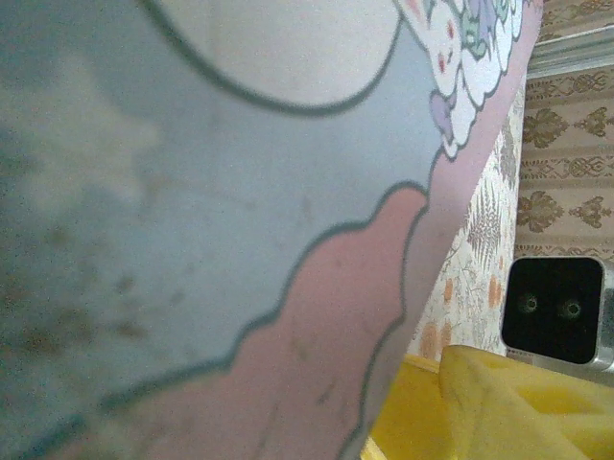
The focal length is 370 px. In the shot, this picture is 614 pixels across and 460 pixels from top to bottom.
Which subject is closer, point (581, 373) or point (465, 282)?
point (581, 373)

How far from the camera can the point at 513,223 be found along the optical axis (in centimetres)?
54.9

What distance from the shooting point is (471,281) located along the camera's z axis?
0.36 metres

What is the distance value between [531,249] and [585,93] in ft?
0.86

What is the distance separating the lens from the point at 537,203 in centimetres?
59.9

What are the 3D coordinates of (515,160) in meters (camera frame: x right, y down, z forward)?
(0.295, -0.101, 0.532)

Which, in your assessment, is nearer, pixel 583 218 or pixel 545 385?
pixel 545 385

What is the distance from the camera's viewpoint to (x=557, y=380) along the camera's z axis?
7.1 cm

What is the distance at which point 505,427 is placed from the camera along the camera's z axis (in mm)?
63

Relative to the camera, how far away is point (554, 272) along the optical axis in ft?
0.51

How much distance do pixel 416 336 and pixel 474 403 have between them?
18.3 centimetres

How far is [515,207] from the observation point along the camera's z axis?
54.9 cm

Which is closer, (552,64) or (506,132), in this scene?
(506,132)

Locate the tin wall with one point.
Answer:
(240,192)

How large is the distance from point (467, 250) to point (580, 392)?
0.29 meters

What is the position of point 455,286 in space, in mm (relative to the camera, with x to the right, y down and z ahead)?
(122, 47, 315)

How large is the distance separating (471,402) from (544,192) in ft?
2.07

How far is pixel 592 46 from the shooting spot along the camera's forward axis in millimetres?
570
